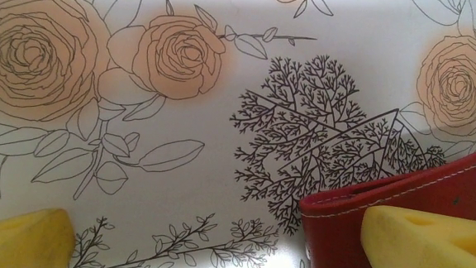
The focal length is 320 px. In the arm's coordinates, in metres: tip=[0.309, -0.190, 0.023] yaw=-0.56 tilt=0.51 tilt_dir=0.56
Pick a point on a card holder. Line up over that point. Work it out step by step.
Card holder: pixel (448, 189)
Where the gripper would land: (219, 208)
Error right in the image ≈ 0.070 m
Error up in the image ≈ 0.006 m
Image right, in the arm's axes = (cos(yaw), sin(yaw)) = (cos(-0.56), sin(-0.56)) = (0.847, -0.531)
Image up, in the arm's axes = (-sin(yaw), cos(yaw)) = (0.531, 0.847)
Move = error right × image right + error up × image up = 0.070 × (0.847, -0.531) + 0.006 × (0.531, 0.847) = (0.062, -0.032) m
Goal = tip + move = (0.309, -0.190) + (0.062, -0.032) = (0.371, -0.222) m
Length of the move = √(0.062² + (-0.032)²) = 0.070 m
Lined up to begin with (within 0.02 m)? 0.070 ≥ 0.02, so no
